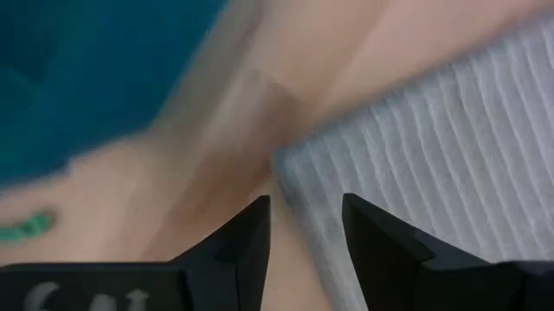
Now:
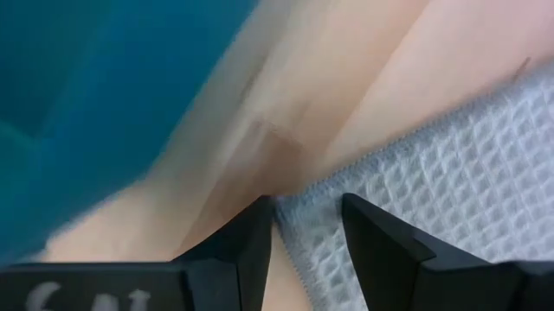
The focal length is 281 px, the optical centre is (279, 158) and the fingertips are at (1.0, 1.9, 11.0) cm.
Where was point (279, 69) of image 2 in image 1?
[274, 27]
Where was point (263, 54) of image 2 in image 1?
[258, 15]
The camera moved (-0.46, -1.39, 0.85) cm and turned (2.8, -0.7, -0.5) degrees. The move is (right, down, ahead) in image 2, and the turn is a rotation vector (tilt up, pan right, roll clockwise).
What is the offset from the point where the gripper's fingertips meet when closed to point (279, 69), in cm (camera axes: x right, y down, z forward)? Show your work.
In image 1: (274, 27)
Lens distortion: small
Without the rotation = (274, 27) rotated by (-2.8, 0.7, 0.5) degrees = (279, 43)
Disparity in y = 43 - 69 = -26 px
Pixels from centre = 43 - 158 = -115 px
Depth = (focal length * move down - pixels from centre * move ahead) / disparity = (281 * (-1.39) - (-115) * 0.85) / (-26) = (-390.59 - (-97.75)) / (-26) = -292.84 / (-26) = 11.3 cm
Right of the camera = (x - centre x) * depth / focal length = (279 - 279) * 11.3 / 281 = 0.0 cm
Down from the camera = (y - centre y) * depth / focal length = (69 - 158) * 11.3 / 281 = -3.6 cm
Offset = (right, down, depth) - fingertips = (0.0, -3.6, 11.3) - (1.0, 1.9, 11.0) = (-1.0, -5.5, 0.3) cm
If I closed now, would that point be between the fingertips? no
